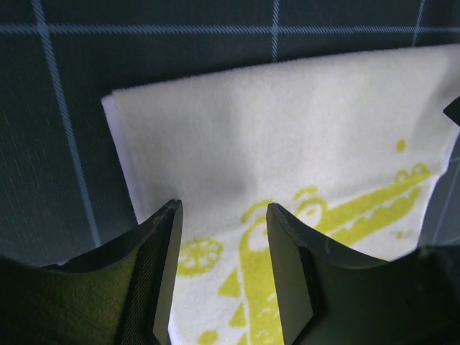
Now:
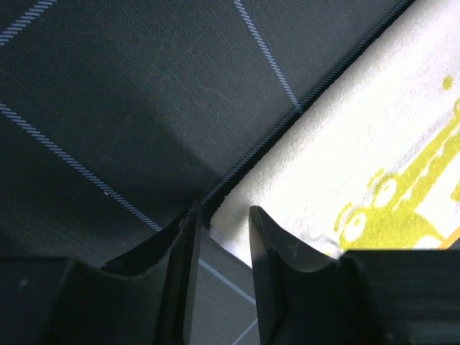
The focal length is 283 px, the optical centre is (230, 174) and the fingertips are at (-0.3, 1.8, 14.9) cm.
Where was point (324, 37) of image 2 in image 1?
out of view
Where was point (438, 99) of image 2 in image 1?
[387, 156]
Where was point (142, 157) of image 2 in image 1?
out of view
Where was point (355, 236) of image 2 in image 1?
[258, 247]
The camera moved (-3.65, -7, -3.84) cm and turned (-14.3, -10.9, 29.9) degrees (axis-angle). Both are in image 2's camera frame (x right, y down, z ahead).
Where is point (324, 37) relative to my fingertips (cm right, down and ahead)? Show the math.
Match in image 1: out of view, so can't triangulate
Depth ≈ 15.6 cm
Right of the camera = (x - centre x) * depth / focal length = (324 - 230) * 15.6 / 283 = 5.2 cm
Down from the camera = (y - centre y) * depth / focal length = (37 - 174) * 15.6 / 283 = -7.6 cm
Offset = (right, down, depth) - fingertips = (5.2, -7.6, 15.6) - (-0.3, 1.8, 14.9) = (5.5, -9.4, 0.7) cm
Between the fingers? no
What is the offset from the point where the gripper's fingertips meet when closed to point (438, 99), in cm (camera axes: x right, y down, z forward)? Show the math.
Match in image 1: (387, 156)
Lens distortion: small
Corrected for the turn = (387, 156) rotated by (14.3, 10.9, -29.9) degrees = (425, -35)
Disparity in y = -35 - 99 = -134 px
Pixels from centre = -35 - 174 = -209 px
Depth = (focal length * move down - pixels from centre * move ahead) / disparity = (283 * (-7) - (-209) * (-3.84)) / (-134) = (-1981 - 802.56) / (-134) = -2783.56 / (-134) = 20.8 cm
Right of the camera ≈ 15.5 cm
Down from the camera ≈ -5.5 cm
Offset = (right, down, depth) - fingertips = (15.5, -5.5, 20.8) - (-0.3, 1.8, 14.9) = (15.8, -7.3, 5.9) cm
Between the fingers? no
